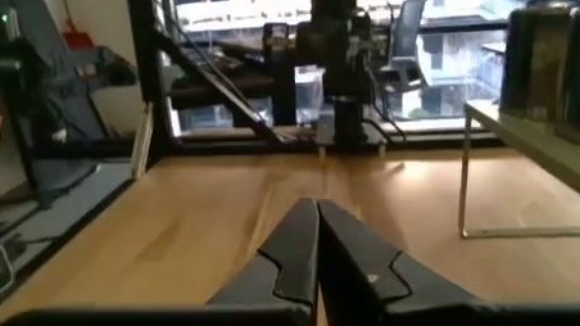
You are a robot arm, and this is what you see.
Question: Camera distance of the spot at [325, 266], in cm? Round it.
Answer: 9 centimeters

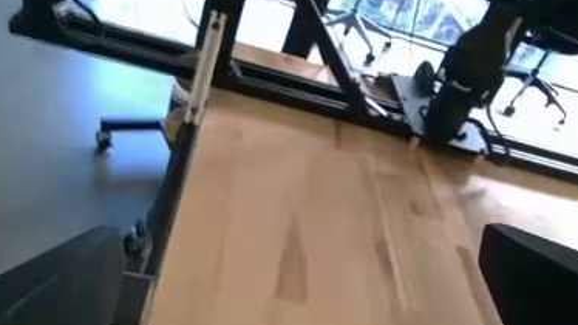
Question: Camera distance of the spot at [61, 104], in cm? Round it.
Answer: 196 centimeters

